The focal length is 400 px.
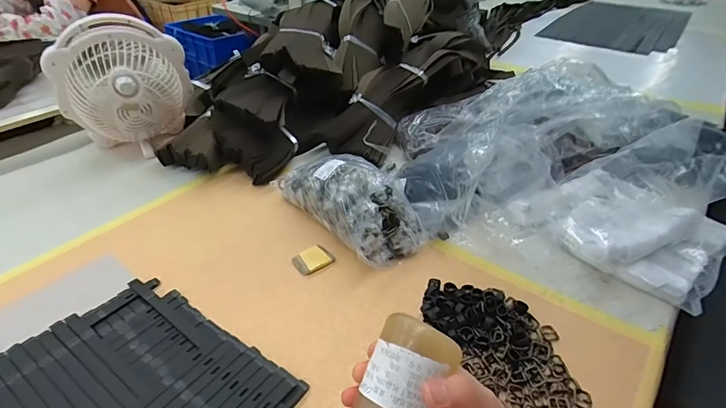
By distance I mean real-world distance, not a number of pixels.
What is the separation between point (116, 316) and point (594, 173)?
785 millimetres

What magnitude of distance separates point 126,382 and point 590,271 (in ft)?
2.110

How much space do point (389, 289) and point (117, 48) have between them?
70.8 cm

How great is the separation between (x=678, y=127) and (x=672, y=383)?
639 millimetres

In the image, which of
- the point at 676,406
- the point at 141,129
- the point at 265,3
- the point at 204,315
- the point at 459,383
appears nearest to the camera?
the point at 459,383

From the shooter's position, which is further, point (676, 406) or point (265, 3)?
point (265, 3)

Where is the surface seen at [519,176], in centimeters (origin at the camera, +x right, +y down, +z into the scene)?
(27.7, -4.9, 72.3)

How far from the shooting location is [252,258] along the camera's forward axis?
2.124ft

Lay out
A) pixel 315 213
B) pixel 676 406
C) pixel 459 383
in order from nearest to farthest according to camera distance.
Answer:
pixel 459 383 < pixel 315 213 < pixel 676 406

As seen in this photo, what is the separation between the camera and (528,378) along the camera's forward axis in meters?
0.474

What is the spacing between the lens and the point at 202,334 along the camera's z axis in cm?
51.5

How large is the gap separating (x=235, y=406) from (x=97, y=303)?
27.6 cm

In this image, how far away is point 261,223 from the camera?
2.367ft

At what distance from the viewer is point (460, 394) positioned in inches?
11.48

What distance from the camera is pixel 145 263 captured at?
62.5 centimetres

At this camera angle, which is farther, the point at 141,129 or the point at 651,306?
the point at 141,129

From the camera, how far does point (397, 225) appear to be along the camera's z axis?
644 millimetres

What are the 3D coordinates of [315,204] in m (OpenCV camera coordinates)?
(-0.082, 0.001, 0.683)

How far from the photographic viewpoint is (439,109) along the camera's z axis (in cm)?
96.7

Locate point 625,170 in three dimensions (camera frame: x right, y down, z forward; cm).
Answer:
(46.2, -5.9, 71.9)

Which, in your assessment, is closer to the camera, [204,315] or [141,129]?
[204,315]

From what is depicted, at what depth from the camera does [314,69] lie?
93.9 centimetres

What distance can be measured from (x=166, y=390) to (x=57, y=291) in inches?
10.72
